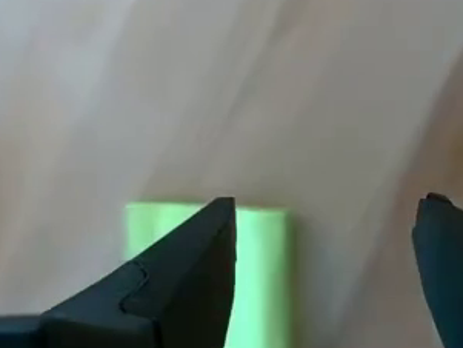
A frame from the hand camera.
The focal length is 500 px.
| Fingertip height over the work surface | 8 centimetres |
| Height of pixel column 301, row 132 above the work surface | 0 centimetres |
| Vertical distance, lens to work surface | 19 centimetres |
